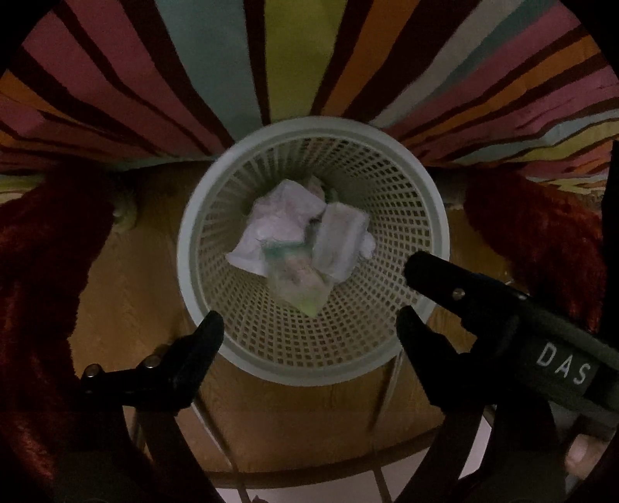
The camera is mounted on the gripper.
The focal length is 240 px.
Give me the range from the camera to the point at (309, 425). Use centimetres. Use a full sentence.
Measured from the camera, the point at (309, 425) is 52.1 centimeters away.
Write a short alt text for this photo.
A pale round basket with holes in its sides holds a few crumpled items, with colourful striped fabric behind it.
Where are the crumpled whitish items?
In the basket
Which is nearest the camera out of point (175, 158) and the striped multicoloured cloth at (271, 58)? Use a full sentence.
Checking point (175, 158) against the striped multicoloured cloth at (271, 58), the one with less depth is the striped multicoloured cloth at (271, 58).
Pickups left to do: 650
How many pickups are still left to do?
There are 650 pickups left to do.
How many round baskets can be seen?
One
